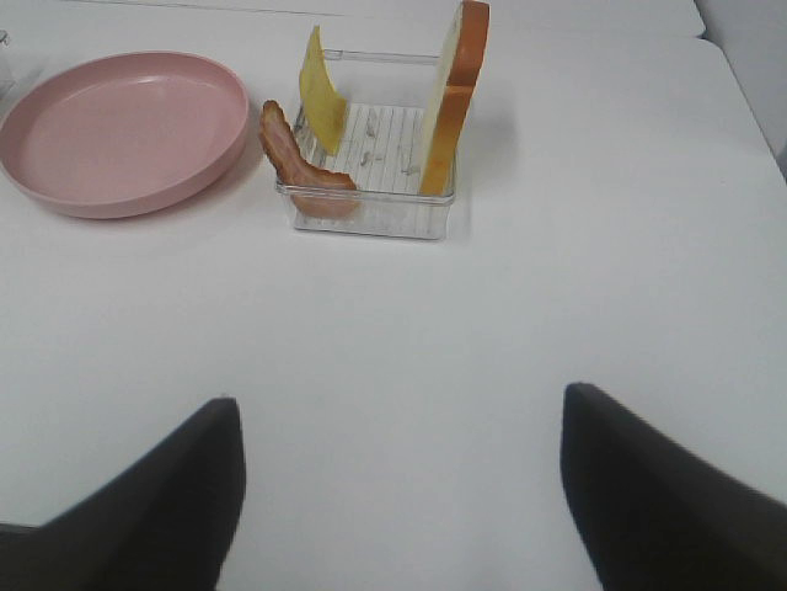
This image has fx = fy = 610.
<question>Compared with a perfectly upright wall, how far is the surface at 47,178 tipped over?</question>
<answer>75°</answer>
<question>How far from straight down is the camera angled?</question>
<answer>38°</answer>
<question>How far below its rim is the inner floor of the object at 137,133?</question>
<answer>0.022 m</answer>
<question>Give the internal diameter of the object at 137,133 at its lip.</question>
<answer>0.195 m</answer>
